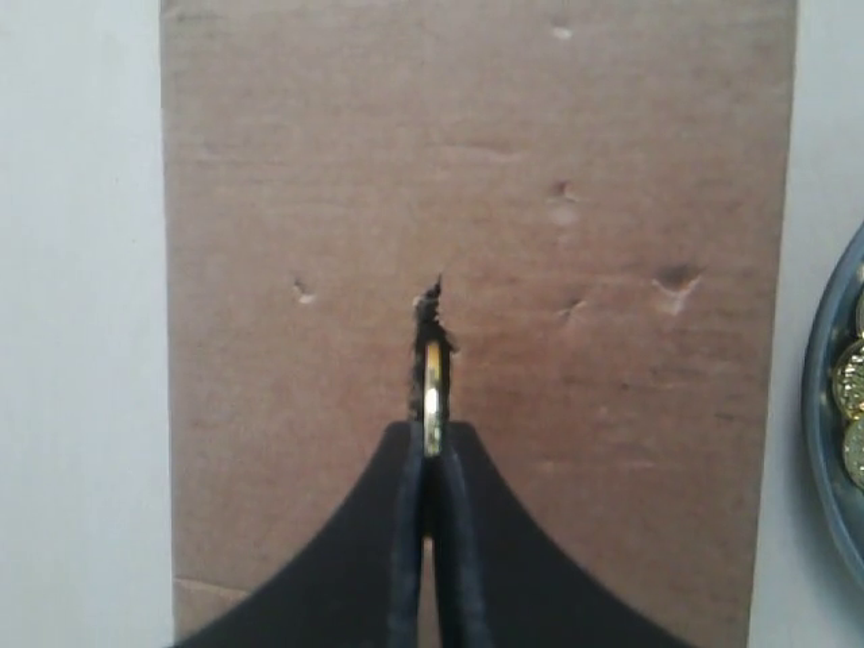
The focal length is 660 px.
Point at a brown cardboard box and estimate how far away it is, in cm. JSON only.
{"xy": [577, 158], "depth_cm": 13.0}
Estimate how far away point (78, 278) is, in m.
0.303
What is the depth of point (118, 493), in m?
0.308
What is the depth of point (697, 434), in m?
0.128
